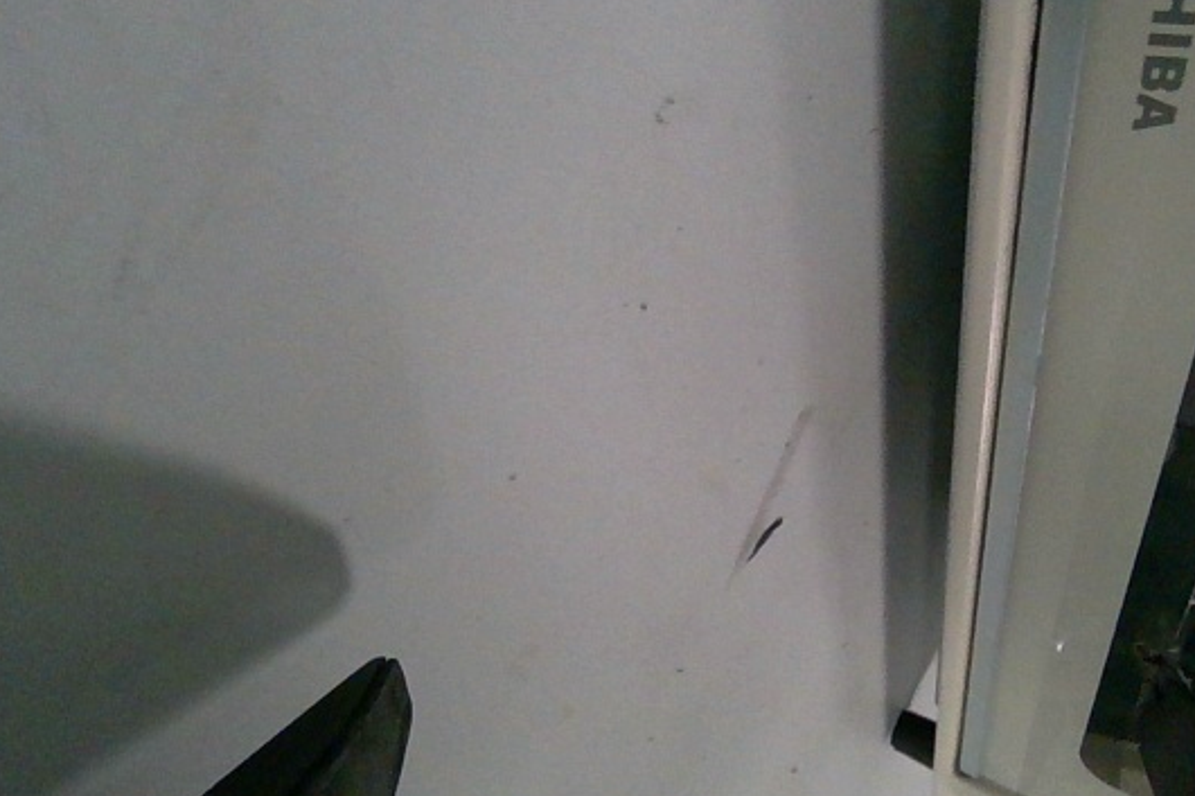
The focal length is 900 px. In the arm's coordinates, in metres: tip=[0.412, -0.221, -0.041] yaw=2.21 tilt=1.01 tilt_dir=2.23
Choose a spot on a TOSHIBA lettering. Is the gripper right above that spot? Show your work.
TOSHIBA lettering: at (1164, 23)
Spot straight below the gripper: (488, 557)
Gap right in the picture ~ 0.093 m
Gap up in the picture ~ 0.065 m
Picture right, in the arm's axes = (cos(yaw), sin(yaw)) = (cos(2.21), sin(2.21)) = (-0.597, 0.803)
Picture up, in the arm's axes = (-sin(yaw), cos(yaw)) = (-0.803, -0.597)
Move = gap right * picture right + gap up * picture up = 0.093 * (-0.597, 0.803) + 0.065 * (-0.803, -0.597) = (-0.108, 0.036) m
Goal = tip + move = (0.412, -0.221) + (-0.108, 0.036) = (0.304, -0.185) m
Length of the move = sqrt((-0.108)**2 + 0.036**2) = 0.114 m
Lined up (within 0.02 m)? 0.114 >= 0.02, so no
